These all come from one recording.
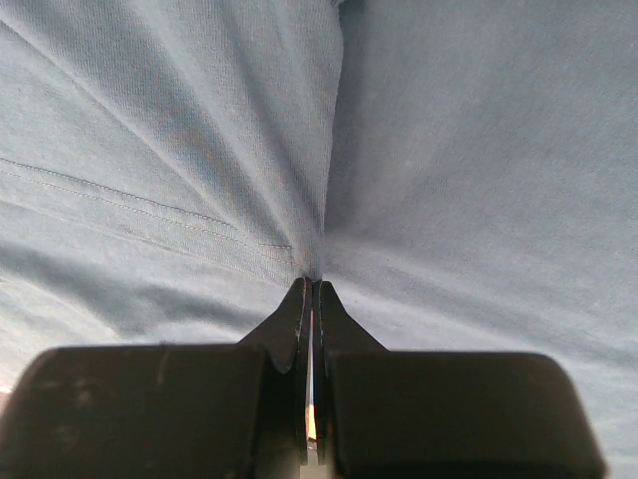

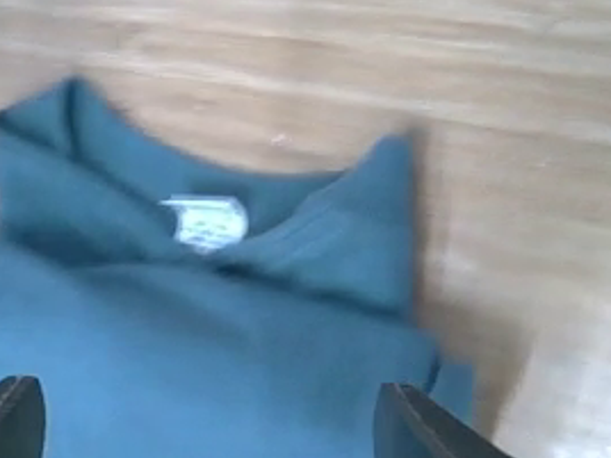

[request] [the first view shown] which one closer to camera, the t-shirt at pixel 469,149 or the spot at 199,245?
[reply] the t-shirt at pixel 469,149
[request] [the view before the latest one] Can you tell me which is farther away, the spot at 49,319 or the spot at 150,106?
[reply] the spot at 49,319
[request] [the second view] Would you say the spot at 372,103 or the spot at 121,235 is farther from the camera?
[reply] the spot at 121,235
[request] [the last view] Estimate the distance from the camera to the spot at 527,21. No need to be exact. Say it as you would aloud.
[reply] twenty-five centimetres
